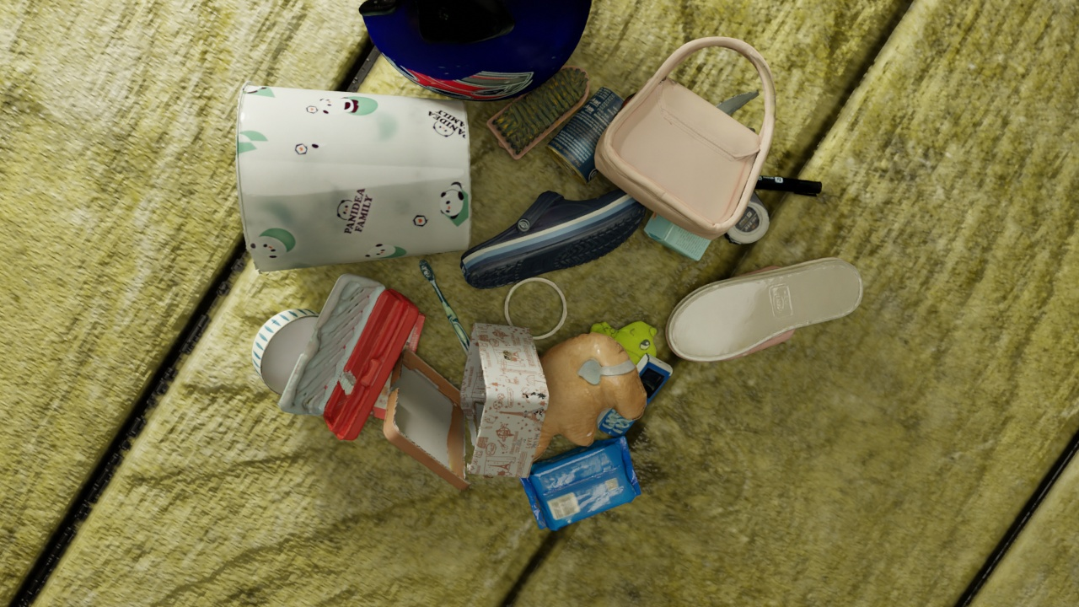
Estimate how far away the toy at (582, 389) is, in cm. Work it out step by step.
Edges: (588, 333), (588, 445)
Actual size across the view ≈ 15.1 cm
Apparent size = 445 − 333 = 112 px
Focal length ≈ 770 px
Distance from the camera = focal length × actual size ÷ apparent size = 770 × 15.1 ÷ 112 = 103.8 cm
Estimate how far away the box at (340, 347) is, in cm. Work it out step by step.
Edges: (399, 292), (330, 430)
Actual size across the view ≈ 19.6 cm
Apparent size = √((399 − 330)² + (430 − 292)²) = 154 px
Distance from the camera = focal length × actual size ÷ apparent size = 770 × 19.6 ÷ 154 = 98.0 cm
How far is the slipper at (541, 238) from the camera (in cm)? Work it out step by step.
Edges: (460, 261), (645, 210)
Actual size across the view ≈ 25.3 cm
Apparent size = √((645 − 460)² + (261 − 210)²) = 192 px
Distance from the camera = focal length × actual size ÷ apparent size = 770 × 25.3 ÷ 192 = 101.5 cm
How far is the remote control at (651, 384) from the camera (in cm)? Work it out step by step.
Edges: (661, 360), (606, 434)
Actual size across the view ≈ 12.6 cm
Apparent size = √((661 − 606)² + (434 − 360)²) = 92 px
Distance from the camera = focal length × actual size ÷ apparent size = 770 × 12.6 ÷ 92 = 105.5 cm
